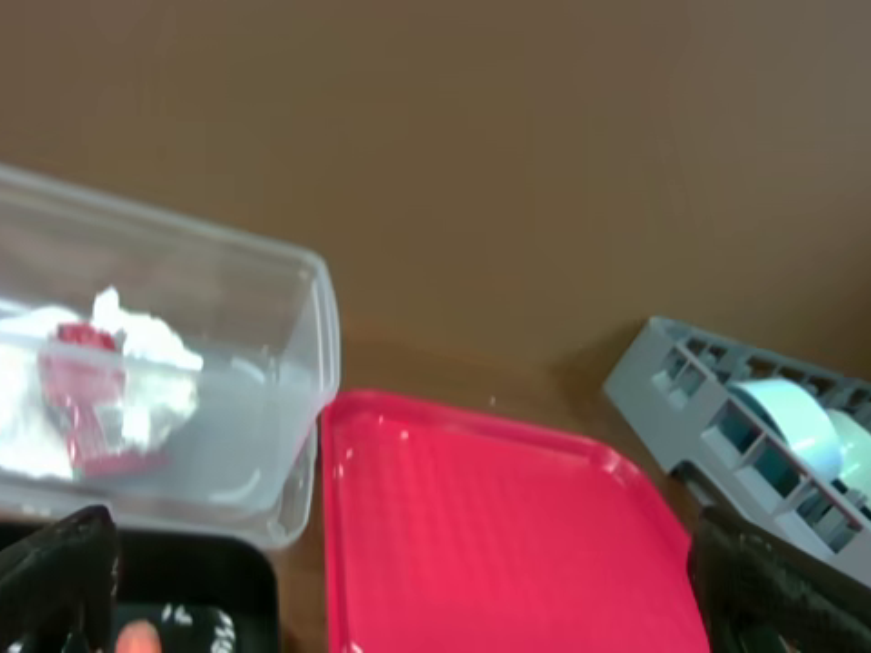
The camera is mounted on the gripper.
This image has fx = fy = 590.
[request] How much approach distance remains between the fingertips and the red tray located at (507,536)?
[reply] It's 23.7 centimetres.
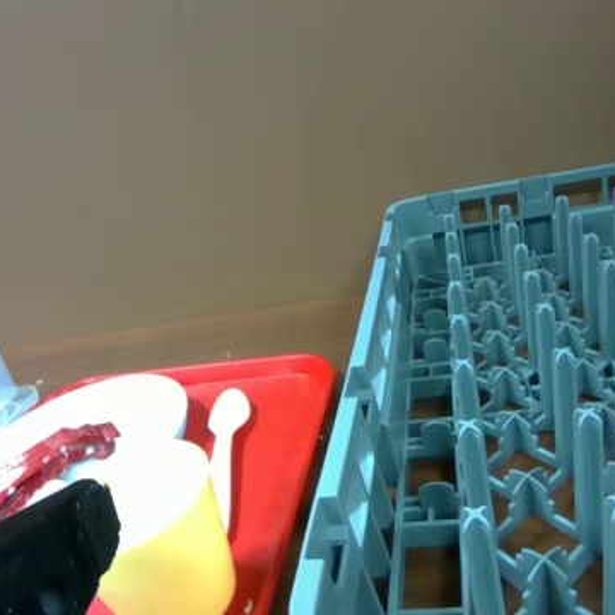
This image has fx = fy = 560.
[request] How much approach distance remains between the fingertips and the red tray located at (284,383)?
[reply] It's 34.3 centimetres.
